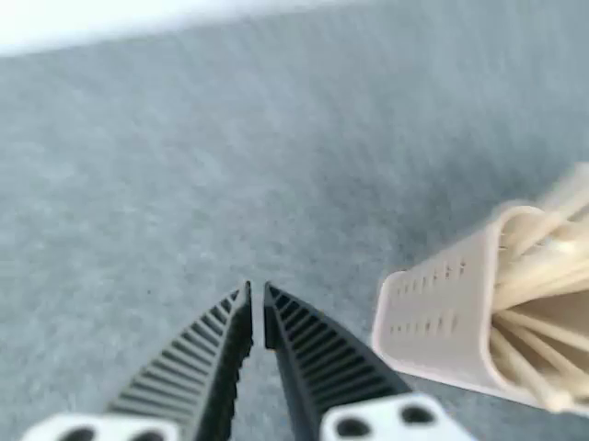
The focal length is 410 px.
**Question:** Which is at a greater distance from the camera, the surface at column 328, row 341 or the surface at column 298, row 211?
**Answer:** Between the surface at column 328, row 341 and the surface at column 298, row 211, the more distant from the lens is the surface at column 298, row 211.

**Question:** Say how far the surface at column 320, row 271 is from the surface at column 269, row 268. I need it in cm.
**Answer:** The distance separating the surface at column 320, row 271 and the surface at column 269, row 268 is roughly 3.7 centimetres.

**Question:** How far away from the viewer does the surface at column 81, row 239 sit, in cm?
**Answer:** Measured from the camera, the surface at column 81, row 239 is 28.9 centimetres away.

